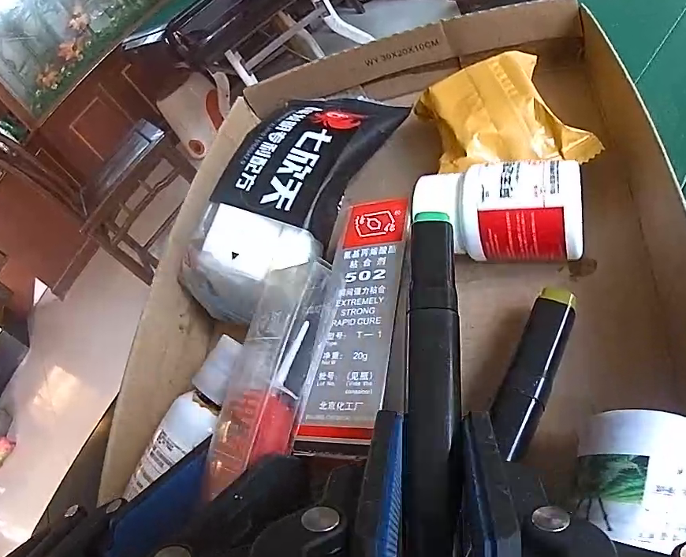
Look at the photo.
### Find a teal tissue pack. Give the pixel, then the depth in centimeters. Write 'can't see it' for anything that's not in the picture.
can't see it

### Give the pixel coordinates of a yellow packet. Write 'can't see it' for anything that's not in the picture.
(496, 118)

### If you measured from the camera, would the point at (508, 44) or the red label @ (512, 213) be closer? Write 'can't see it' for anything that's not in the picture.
the red label @ (512, 213)

